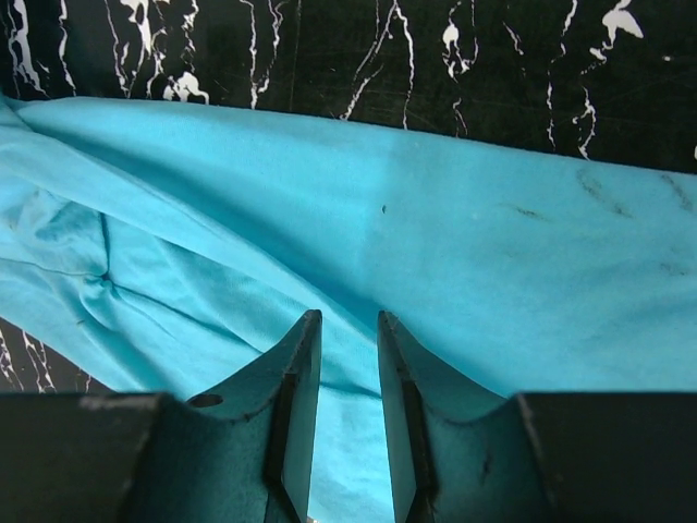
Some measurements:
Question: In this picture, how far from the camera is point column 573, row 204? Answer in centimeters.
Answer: 15.7

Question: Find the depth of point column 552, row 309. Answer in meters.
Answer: 0.170

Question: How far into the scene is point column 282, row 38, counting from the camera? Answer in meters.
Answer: 0.191

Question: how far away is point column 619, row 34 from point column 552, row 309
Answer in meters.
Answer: 0.100

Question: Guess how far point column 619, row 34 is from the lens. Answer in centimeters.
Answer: 14.3

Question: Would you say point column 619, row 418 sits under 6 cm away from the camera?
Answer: Yes

